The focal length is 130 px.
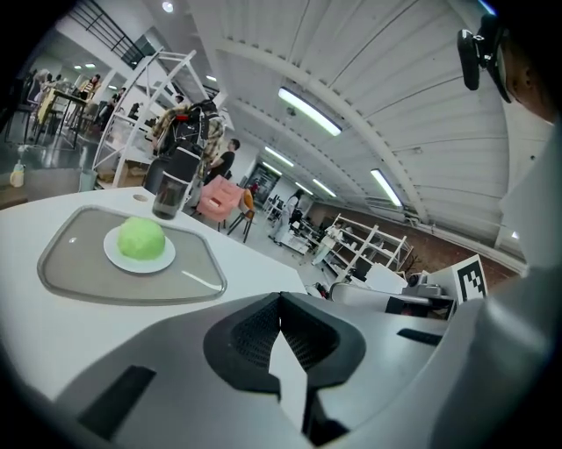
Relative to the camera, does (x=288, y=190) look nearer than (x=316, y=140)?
No

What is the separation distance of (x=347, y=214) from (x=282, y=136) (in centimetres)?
394.7

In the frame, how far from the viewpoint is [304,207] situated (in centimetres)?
558.1

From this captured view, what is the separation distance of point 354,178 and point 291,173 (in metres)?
2.466

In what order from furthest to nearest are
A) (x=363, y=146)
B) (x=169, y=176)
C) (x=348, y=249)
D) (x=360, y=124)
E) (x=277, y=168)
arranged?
(x=277, y=168) → (x=348, y=249) → (x=363, y=146) → (x=360, y=124) → (x=169, y=176)

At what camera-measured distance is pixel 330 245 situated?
333.8 cm

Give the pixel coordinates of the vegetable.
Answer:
[141,238]

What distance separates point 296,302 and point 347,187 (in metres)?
5.206

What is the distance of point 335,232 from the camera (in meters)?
3.271

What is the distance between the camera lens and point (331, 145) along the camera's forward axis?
2.906m

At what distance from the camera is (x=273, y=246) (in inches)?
128.39

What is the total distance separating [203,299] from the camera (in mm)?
216

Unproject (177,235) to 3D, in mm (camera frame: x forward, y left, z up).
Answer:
(333, 296, -28)

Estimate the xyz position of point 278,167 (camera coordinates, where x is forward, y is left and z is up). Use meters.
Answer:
(5.148, 0.028, 2.358)

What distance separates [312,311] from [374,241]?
4.564 m

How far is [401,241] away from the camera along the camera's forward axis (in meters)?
2.461

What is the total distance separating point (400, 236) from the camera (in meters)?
2.998
